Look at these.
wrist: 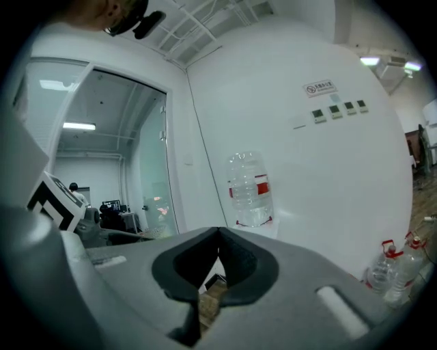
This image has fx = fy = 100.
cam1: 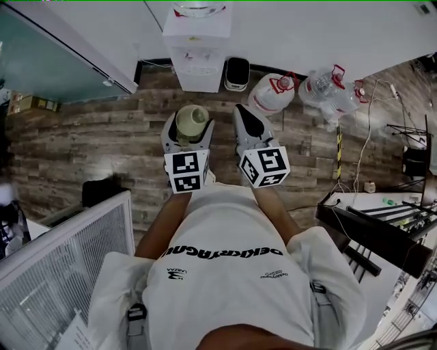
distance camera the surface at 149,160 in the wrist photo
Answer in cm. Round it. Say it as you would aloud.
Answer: One hundred nineteen centimetres.
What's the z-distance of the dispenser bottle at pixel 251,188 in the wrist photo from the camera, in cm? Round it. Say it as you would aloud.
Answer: Fifty-four centimetres.
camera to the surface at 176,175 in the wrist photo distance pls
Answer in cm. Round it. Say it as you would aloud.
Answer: Ninety-four centimetres.
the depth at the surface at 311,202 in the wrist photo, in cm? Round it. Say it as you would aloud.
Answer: Fifty-four centimetres.
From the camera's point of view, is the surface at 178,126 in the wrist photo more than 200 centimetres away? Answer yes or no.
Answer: No.
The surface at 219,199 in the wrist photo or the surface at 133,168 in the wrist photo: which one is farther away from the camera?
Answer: The surface at 133,168 in the wrist photo.
